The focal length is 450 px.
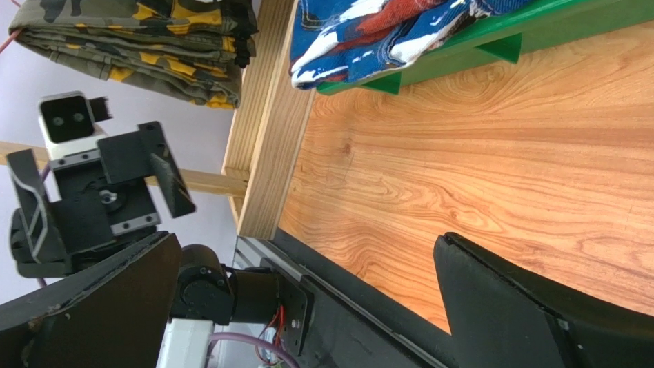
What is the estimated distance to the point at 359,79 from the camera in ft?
0.976

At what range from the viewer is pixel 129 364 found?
0.107 metres

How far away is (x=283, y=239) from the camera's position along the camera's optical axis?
61.6cm

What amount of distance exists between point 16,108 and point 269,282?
1.745 feet

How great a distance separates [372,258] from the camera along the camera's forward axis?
0.386m

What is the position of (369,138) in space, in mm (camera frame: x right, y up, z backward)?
(40, 43, -426)

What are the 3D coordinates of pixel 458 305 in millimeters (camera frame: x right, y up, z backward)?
(37, -35, -127)

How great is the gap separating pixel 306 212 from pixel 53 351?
0.473m

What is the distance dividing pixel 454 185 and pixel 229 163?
1.915 ft

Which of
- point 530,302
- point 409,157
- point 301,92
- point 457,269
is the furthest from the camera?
point 301,92

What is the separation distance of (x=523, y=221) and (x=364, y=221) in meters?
0.179

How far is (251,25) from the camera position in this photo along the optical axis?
57.6cm

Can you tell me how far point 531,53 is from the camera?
0.852ft

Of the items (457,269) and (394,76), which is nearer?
(457,269)

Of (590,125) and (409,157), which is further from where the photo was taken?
(409,157)

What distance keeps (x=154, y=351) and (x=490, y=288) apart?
0.304 ft

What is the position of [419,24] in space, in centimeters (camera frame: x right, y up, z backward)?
(4.4, 7.7, -22.0)

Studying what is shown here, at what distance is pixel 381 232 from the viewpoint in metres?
0.378

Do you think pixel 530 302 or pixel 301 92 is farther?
pixel 301 92

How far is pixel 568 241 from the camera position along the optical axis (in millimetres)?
220

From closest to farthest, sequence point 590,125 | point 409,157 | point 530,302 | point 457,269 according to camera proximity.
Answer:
1. point 530,302
2. point 457,269
3. point 590,125
4. point 409,157

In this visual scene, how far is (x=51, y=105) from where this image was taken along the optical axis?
1.291 ft

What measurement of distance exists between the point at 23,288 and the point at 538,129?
0.830 m
